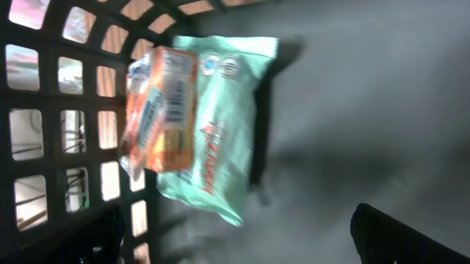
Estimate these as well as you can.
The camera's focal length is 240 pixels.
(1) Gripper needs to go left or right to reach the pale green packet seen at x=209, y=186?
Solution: Left.
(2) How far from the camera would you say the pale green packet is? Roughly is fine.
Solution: Roughly 0.15 meters.
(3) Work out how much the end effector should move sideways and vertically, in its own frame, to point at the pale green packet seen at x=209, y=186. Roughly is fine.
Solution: Left 0.02 meters, down 0.02 meters.
